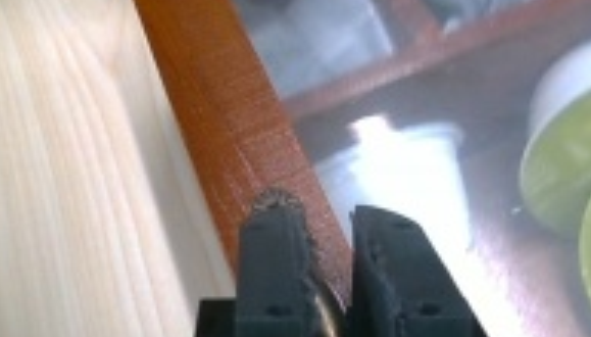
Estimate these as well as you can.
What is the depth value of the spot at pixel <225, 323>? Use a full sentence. The estimated depth of the spot at pixel <225, 323> from the camera is 3.4 in.
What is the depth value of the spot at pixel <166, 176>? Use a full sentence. The estimated depth of the spot at pixel <166, 176> from the camera is 8.9 in.
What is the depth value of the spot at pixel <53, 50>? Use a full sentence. The estimated depth of the spot at pixel <53, 50> from the camera is 10.6 in.
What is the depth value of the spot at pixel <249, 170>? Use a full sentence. The estimated depth of the spot at pixel <249, 170> from the camera is 5.9 in.
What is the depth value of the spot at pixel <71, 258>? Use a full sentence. The estimated depth of the spot at pixel <71, 258> from the camera is 8.5 in.
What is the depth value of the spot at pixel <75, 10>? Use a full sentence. The estimated depth of the spot at pixel <75, 10> from the camera is 10.9 in.
